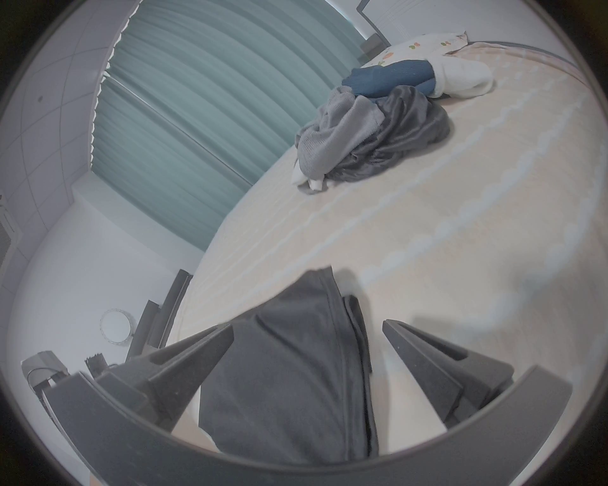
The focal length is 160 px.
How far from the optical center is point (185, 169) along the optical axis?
1.528 m

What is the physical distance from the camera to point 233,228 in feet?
2.831

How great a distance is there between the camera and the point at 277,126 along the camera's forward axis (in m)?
1.266

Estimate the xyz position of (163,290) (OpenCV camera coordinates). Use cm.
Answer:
(-209.2, 70.0, 194.2)

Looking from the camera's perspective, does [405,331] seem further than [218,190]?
No

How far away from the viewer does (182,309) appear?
81.8 centimetres

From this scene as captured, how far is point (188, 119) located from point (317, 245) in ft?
6.197

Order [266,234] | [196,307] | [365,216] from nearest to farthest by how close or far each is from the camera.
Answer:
[365,216]
[266,234]
[196,307]

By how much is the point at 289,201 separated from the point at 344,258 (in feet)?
0.918

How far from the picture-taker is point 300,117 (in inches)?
47.55

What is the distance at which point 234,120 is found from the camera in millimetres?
1211

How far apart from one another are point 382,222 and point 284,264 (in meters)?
0.166

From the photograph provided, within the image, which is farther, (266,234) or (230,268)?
(230,268)

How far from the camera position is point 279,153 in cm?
146.1

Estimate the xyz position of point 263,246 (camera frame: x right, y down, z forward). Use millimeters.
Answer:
(-96, 6, 386)

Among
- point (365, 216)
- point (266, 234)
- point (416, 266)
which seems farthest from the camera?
point (266, 234)

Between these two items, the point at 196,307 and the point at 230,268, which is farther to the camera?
the point at 196,307

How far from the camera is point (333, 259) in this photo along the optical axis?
7.76 inches

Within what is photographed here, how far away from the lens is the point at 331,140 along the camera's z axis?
0.220m

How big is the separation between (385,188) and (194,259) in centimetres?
289.2

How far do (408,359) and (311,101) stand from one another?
5.324ft

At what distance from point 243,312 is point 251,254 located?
0.536 feet

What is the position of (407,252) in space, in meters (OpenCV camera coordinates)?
(0.094, 0.008, 0.133)
